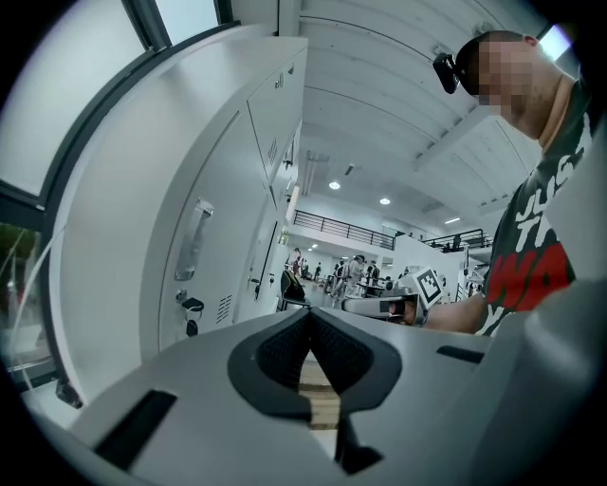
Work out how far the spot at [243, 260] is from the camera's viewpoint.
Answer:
37.9 cm
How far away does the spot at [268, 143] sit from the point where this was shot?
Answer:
32.7 cm
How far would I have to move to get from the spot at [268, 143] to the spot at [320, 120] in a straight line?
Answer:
169.2 cm
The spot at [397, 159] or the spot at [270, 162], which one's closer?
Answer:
the spot at [270, 162]
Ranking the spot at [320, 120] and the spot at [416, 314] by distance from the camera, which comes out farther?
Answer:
the spot at [320, 120]
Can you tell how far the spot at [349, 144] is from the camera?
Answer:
158.6 cm
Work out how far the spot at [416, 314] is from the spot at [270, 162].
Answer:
50.6 cm
